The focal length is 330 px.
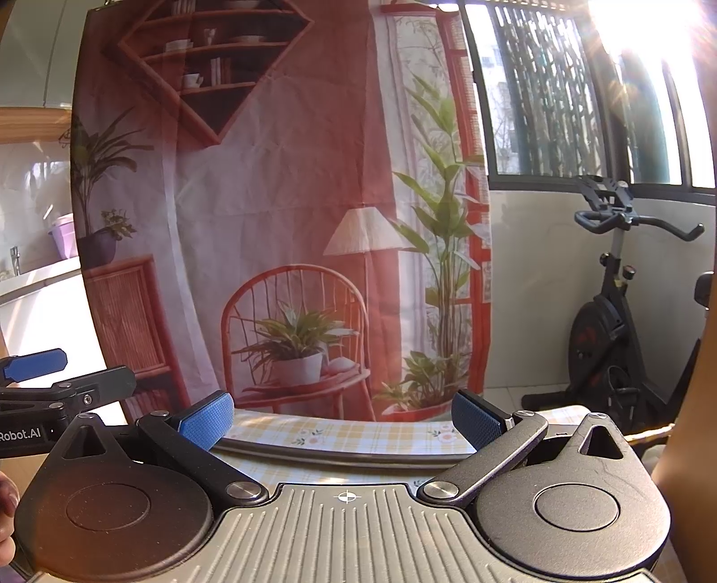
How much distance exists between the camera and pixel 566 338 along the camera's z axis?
1.371 m

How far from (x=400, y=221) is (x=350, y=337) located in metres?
0.357

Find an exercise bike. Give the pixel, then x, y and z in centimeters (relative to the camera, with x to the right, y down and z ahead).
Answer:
(619,323), at (98.2, 3.3, 89.5)

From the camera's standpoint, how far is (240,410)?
0.801 m

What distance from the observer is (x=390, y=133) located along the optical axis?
83.9 centimetres

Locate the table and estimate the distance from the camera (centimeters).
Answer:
[359, 433], 66.0 centimeters

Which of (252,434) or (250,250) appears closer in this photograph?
(252,434)

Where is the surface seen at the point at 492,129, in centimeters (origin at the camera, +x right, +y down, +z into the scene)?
(71.2, -88.5, 131.5)

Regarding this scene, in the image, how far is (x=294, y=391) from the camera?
0.918 m

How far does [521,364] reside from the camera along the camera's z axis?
4.812 feet

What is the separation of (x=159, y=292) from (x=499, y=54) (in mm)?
1854

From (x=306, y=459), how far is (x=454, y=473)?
1.846ft

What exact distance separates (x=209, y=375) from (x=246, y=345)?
0.132m

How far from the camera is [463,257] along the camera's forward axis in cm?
102.8

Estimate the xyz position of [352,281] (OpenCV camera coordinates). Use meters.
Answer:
(0.022, -0.088, 0.905)

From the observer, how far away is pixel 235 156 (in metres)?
0.715

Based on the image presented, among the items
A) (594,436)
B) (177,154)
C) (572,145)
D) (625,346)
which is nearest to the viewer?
(594,436)

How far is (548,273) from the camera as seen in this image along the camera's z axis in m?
1.339

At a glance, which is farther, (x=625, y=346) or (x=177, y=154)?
(x=625, y=346)
